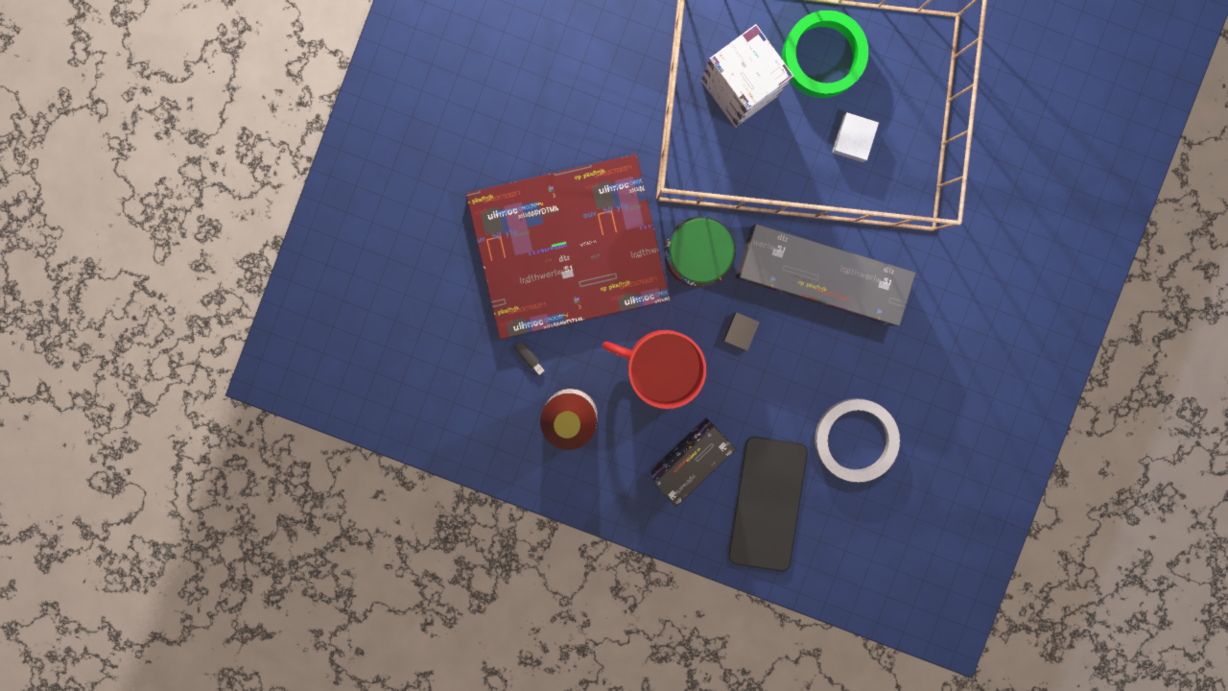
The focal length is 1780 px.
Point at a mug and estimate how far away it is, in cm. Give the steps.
Position in the image: (664, 368)
Opposite edges: (643, 337), (690, 400)
Span in the image = sqrt((690 - 643)**2 + (400 - 337)**2) = 79 px
Physical span ~ 9.8 cm
Depth = focal length * physical span / span in the image = 1780 * 9.8 / 79 = 220.8 cm
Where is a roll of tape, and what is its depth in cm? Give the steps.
Position in the image: (843, 28)
Opposite edges: (793, 85), (856, 23)
Span in the image = sqrt((856 - 793)**2 + (85 - 23)**2) = 88 px
Physical span ~ 10.7 cm
Depth = focal length * physical span / span in the image = 1780 * 10.7 / 88 = 216.4 cm
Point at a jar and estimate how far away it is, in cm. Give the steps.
Position in the image: (699, 251)
Opposite edges: (674, 277), (725, 226)
Span in the image = sqrt((725 - 674)**2 + (277 - 226)**2) = 72 px
Physical span ~ 8.5 cm
Depth = focal length * physical span / span in the image = 1780 * 8.5 / 72 = 210.1 cm
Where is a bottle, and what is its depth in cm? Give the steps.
Position in the image: (569, 419)
Opposite edges: (568, 389), (568, 449)
Span in the image = 449 - 389 = 60 px
Physical span ~ 7.1 cm
Depth = focal length * physical span / span in the image = 1780 * 7.1 / 60 = 210.6 cm
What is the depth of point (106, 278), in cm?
281.5
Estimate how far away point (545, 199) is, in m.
2.187
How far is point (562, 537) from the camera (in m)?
2.825
